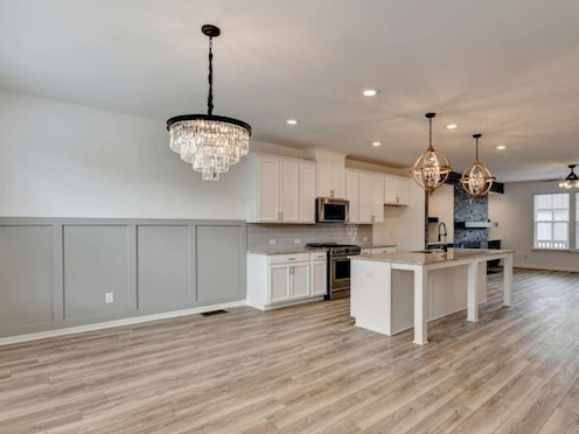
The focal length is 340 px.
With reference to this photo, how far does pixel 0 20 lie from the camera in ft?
8.25

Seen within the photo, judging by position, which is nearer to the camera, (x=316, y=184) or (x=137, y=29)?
(x=137, y=29)

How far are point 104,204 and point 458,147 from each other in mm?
5518

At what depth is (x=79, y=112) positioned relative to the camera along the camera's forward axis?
4.21 meters

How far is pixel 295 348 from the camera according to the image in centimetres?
347

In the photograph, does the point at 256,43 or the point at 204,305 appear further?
the point at 204,305

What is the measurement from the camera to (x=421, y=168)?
13.2 ft

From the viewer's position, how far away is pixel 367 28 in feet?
7.97

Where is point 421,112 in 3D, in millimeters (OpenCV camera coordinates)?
(1626, -1271, 4079)

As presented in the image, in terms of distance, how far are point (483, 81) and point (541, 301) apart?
13.8 ft

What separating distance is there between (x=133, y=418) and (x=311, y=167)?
436 cm

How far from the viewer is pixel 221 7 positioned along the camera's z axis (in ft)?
7.44

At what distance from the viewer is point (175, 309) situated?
477 centimetres

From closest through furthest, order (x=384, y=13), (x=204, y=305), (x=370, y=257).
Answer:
(x=384, y=13)
(x=370, y=257)
(x=204, y=305)

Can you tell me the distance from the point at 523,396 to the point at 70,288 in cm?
463

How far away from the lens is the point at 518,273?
8627mm

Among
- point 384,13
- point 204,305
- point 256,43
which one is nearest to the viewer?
point 384,13

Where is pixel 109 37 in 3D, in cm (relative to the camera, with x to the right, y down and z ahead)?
(-134, -134, 269)

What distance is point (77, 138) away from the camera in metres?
4.19

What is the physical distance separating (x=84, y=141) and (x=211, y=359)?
298cm

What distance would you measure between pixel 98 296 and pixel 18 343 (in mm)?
835

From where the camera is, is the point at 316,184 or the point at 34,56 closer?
the point at 34,56

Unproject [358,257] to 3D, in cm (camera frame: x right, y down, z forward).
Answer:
(86, 50, 411)
